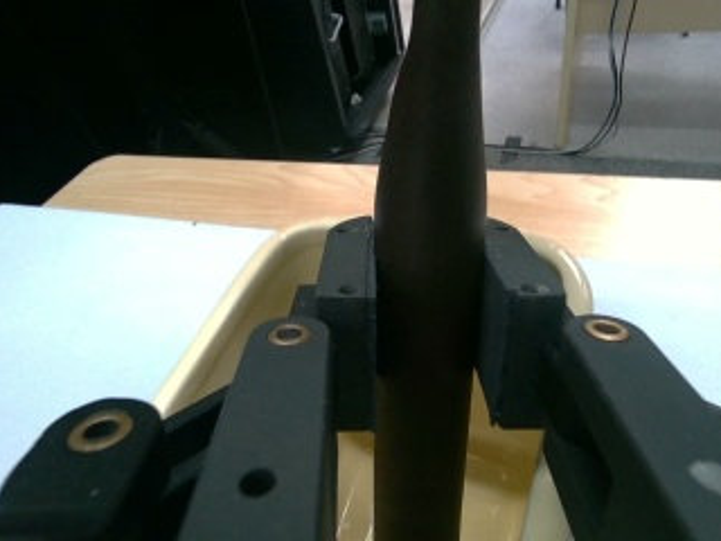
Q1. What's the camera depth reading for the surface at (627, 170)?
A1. About 129.2cm.

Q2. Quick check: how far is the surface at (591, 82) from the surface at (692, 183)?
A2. About 156.0cm.

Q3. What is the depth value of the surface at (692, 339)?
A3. About 20.6cm.

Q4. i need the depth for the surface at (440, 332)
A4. About 9.2cm.

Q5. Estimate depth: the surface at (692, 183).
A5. About 29.9cm.

